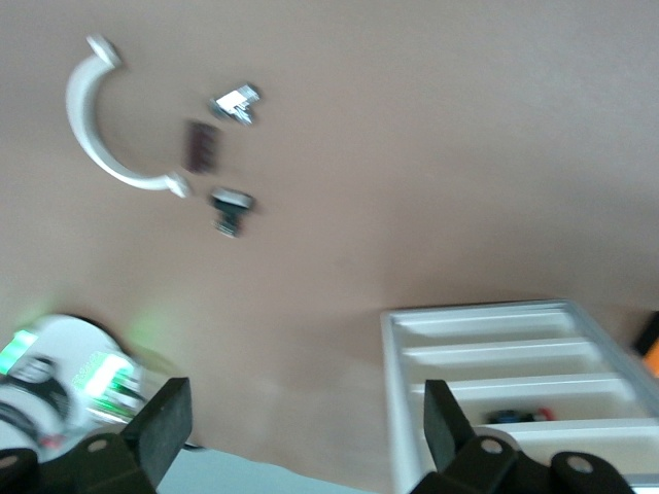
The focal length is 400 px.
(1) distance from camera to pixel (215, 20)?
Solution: 0.456 metres
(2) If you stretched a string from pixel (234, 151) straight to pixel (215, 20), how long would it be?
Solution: 0.152 metres
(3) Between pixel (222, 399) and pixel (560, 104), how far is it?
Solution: 0.711 metres
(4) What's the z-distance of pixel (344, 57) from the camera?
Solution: 0.468 metres
